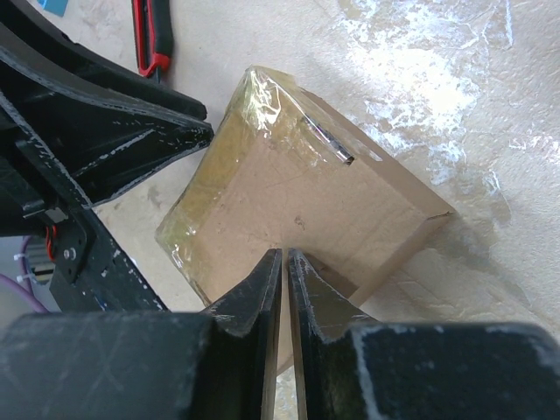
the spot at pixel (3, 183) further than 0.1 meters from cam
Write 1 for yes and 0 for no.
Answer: 1
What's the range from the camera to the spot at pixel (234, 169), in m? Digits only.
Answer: 0.167
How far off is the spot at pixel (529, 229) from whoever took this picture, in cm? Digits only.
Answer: 14.9
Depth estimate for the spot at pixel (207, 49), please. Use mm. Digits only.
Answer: 259
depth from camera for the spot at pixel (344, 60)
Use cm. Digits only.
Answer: 19.7
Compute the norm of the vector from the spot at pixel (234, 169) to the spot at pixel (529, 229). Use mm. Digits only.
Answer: 136
